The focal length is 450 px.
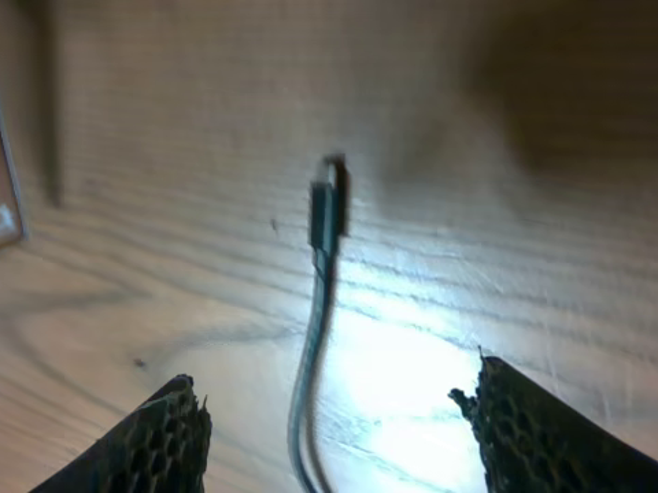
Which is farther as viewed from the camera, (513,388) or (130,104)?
(130,104)

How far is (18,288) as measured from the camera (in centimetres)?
22.2

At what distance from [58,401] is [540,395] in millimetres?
251

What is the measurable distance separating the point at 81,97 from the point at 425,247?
148 millimetres

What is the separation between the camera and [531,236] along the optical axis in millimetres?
136

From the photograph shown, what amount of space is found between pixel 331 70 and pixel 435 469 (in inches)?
5.91

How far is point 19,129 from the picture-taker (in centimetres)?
19.3

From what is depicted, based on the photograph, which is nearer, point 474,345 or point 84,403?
point 474,345

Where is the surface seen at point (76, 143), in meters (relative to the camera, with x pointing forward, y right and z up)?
(0.184, -0.106, 0.044)

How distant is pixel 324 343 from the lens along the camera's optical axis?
17.1cm

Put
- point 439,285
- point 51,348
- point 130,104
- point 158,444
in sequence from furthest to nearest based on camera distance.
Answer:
point 51,348 > point 130,104 > point 439,285 > point 158,444

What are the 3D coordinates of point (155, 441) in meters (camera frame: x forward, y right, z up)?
(0.076, -0.030, -0.034)

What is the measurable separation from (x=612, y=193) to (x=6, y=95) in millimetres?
236

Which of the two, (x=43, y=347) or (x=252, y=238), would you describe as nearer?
(x=252, y=238)

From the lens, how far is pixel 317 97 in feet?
0.479

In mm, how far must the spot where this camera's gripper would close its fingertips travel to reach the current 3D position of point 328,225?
71

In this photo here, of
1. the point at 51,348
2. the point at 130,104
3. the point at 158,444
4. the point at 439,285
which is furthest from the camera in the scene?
the point at 51,348

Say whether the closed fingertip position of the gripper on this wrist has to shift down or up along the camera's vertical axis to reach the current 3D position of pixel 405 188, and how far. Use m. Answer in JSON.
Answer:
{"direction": "up", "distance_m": 0.053}

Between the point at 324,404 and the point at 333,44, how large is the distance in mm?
133

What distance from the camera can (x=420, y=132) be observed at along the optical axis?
0.139 m

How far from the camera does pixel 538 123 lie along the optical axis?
12.7 centimetres

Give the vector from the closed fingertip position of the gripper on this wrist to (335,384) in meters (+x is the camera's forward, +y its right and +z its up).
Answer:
(0.080, 0.004, -0.020)

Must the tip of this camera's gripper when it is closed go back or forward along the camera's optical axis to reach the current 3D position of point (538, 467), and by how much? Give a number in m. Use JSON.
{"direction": "back", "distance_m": 0.019}

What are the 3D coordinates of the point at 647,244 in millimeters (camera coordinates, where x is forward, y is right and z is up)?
(126, 90, 1)

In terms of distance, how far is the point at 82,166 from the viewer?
0.187 metres

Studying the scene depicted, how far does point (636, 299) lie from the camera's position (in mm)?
131

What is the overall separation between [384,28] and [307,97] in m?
0.032
